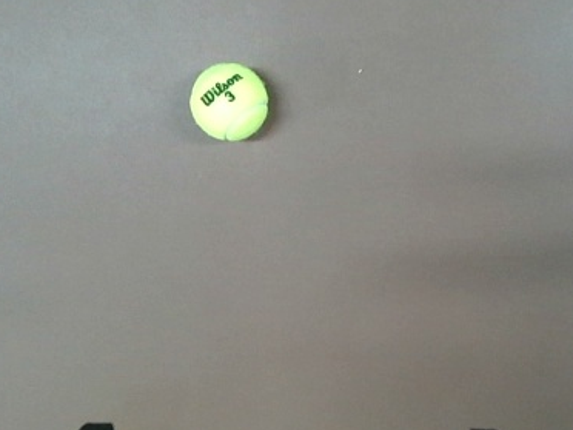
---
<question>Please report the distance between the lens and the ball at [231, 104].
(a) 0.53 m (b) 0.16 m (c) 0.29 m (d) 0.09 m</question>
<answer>(a) 0.53 m</answer>
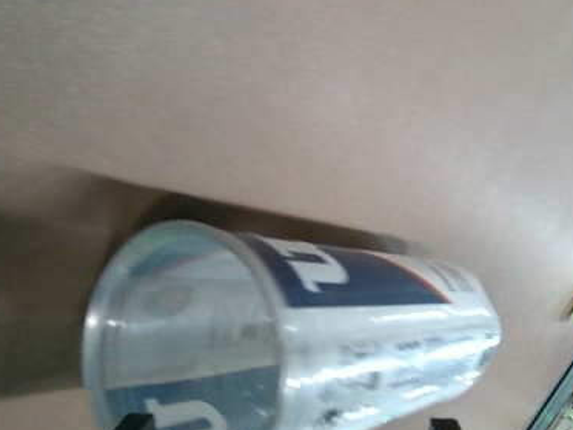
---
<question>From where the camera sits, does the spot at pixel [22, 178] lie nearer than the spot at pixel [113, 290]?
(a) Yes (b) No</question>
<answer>(a) Yes</answer>
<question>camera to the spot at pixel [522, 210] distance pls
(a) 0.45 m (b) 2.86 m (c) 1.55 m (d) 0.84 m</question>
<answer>(a) 0.45 m</answer>
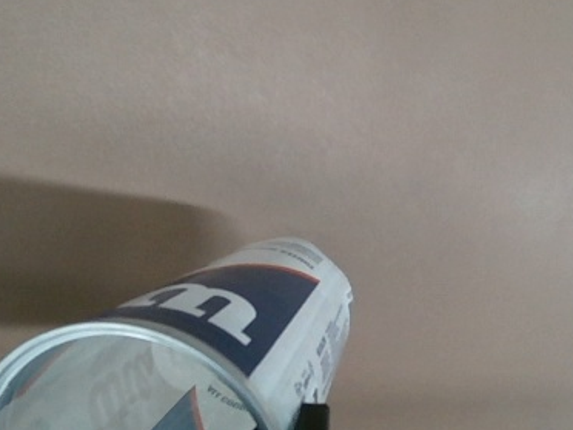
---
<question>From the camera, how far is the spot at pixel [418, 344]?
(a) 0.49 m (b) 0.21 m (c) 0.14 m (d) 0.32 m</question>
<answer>(a) 0.49 m</answer>
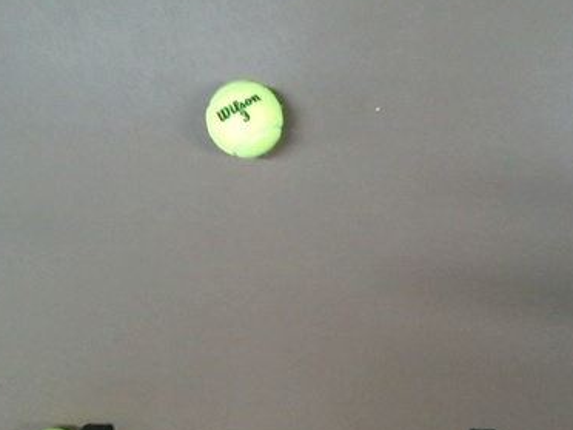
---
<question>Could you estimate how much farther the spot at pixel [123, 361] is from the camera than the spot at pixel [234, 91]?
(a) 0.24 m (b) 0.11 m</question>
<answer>(b) 0.11 m</answer>
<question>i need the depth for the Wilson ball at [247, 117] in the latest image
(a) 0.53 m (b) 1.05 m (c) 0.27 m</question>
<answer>(a) 0.53 m</answer>
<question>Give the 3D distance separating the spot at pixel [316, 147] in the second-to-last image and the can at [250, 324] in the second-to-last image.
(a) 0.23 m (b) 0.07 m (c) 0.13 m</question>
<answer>(a) 0.23 m</answer>
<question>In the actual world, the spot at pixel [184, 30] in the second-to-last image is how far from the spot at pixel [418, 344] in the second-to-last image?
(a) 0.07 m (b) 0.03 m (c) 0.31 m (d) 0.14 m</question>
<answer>(c) 0.31 m</answer>
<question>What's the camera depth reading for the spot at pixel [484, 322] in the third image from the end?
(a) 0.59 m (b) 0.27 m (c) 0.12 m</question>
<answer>(b) 0.27 m</answer>
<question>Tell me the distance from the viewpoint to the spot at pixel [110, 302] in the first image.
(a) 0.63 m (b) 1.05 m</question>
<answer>(a) 0.63 m</answer>
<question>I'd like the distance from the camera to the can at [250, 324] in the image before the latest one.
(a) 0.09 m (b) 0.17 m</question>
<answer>(b) 0.17 m</answer>
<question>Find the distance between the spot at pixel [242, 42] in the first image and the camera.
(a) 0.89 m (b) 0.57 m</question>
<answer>(b) 0.57 m</answer>
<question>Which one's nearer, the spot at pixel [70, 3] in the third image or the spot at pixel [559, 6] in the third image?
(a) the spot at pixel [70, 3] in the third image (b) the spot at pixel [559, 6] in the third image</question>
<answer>(a) the spot at pixel [70, 3] in the third image</answer>
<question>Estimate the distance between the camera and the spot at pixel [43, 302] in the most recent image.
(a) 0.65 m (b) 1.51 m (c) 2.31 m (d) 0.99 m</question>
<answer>(a) 0.65 m</answer>
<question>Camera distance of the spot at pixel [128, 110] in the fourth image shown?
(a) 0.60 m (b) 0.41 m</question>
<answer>(a) 0.60 m</answer>
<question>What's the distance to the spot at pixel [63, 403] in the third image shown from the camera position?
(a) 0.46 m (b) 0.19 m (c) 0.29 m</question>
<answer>(b) 0.19 m</answer>
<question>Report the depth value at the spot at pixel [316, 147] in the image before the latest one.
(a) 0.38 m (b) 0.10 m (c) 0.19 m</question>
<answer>(a) 0.38 m</answer>
